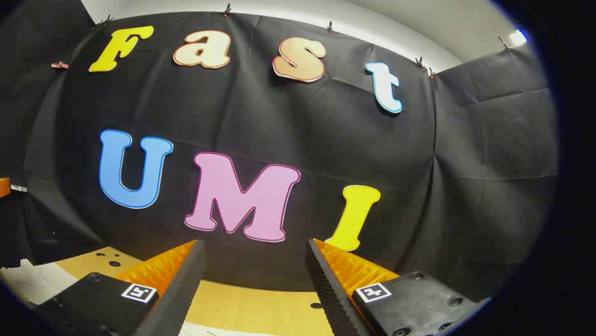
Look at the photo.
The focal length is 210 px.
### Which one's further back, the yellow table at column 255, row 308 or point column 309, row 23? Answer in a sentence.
I'd go with point column 309, row 23.

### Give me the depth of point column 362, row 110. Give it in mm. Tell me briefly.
Depth: 760 mm.

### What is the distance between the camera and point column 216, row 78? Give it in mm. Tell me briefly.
Roughly 615 mm from the viewpoint.

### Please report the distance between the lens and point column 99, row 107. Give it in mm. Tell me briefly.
489 mm.

